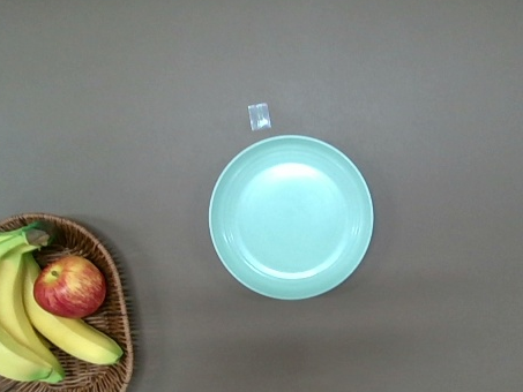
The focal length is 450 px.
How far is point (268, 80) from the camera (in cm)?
54.2
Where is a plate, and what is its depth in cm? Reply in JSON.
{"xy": [291, 202], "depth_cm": 55.6}
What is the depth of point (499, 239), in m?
0.554
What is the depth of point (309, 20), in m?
0.532
